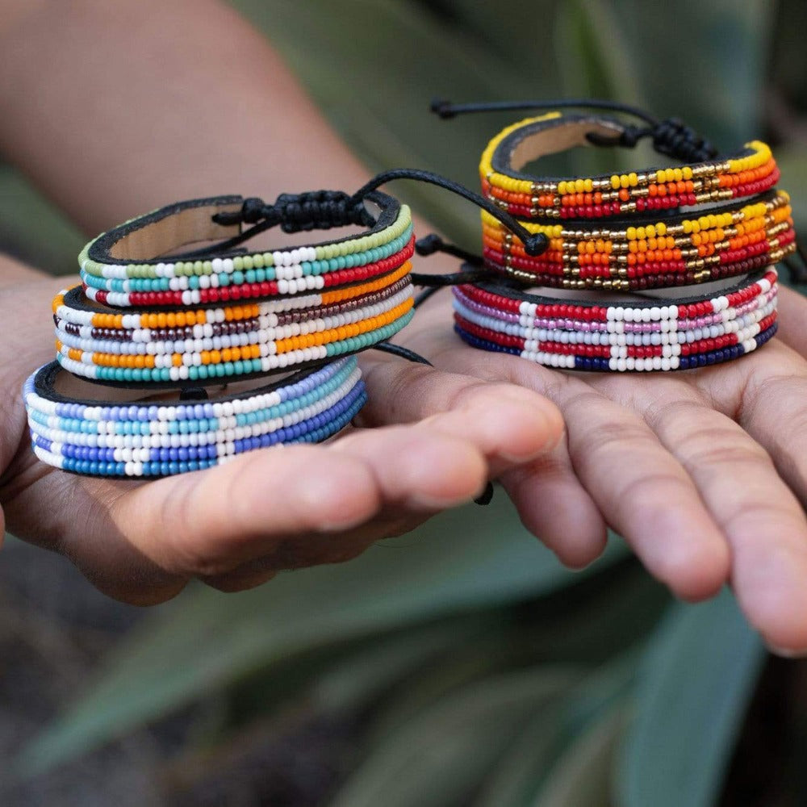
(1) In the actual world, the stack of bracelets near (220, 333) is how far from the macrame knot near (302, 211), in metres? Just the number.
Solution: 0.05
(2) How much more distant from the viewpoint is the green leaf near (302, 620) than the stack of bracelets near (220, 333), in metres? Just the number.
Solution: 0.11
(3) Give the 3D distance separating the beaded bracelet near (225, 334) and the surface at (532, 432). Answer in metres. Just the number.
Solution: 0.06
(4) The beaded bracelet near (225, 334) — depth, in metres? Just the number.
Solution: 0.27
